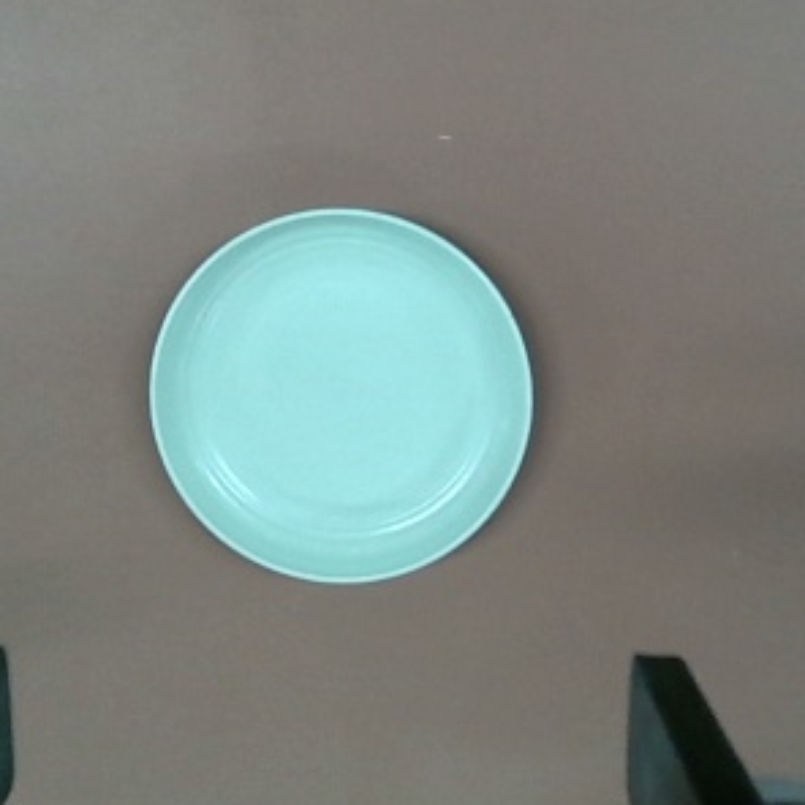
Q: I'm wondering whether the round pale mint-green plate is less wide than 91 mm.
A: no
